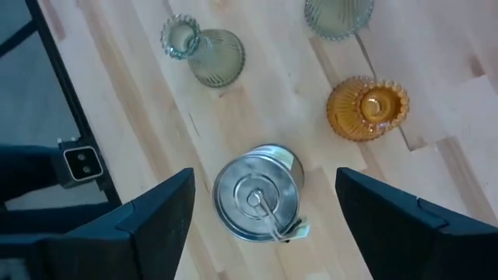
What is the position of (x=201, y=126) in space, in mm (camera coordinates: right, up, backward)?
(-58, 16, -317)

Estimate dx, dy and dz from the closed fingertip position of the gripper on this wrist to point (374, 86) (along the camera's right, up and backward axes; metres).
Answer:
(0.083, 0.057, -0.075)

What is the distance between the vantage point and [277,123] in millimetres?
293

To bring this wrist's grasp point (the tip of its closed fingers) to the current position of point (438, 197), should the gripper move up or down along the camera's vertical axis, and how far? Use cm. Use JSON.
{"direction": "down", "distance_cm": 4.2}

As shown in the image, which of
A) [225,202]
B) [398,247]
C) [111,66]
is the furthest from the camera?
[111,66]

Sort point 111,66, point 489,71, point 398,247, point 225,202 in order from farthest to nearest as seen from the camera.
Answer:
point 111,66 → point 489,71 → point 225,202 → point 398,247

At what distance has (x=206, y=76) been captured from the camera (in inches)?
11.50

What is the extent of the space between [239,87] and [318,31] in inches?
4.19

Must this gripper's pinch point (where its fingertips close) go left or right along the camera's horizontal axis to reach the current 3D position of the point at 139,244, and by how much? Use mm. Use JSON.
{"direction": "left", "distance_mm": 36}

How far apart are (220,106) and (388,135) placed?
189 mm

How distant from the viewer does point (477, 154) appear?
0.245 metres

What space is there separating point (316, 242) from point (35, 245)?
300 millimetres

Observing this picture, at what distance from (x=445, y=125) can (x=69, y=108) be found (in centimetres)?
47.5

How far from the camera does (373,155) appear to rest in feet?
0.884

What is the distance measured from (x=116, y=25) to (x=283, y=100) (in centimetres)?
24.6

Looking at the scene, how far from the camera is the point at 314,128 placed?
0.929ft

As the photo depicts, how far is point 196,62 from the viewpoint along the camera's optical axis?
26.4cm

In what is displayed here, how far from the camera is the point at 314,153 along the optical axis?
0.285 meters

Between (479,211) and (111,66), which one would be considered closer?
(479,211)

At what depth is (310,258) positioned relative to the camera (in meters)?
0.296

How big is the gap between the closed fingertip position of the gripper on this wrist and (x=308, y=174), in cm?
19.0

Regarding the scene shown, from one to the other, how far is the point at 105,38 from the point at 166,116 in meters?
0.142

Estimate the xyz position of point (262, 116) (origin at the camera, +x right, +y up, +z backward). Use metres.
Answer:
(0.018, 0.026, -0.297)

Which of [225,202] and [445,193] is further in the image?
[445,193]

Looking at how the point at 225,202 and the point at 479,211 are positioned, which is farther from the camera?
the point at 479,211

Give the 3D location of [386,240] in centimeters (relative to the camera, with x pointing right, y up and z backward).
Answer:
(4.2, -3.1, -7.6)

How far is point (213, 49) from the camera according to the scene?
0.262 meters
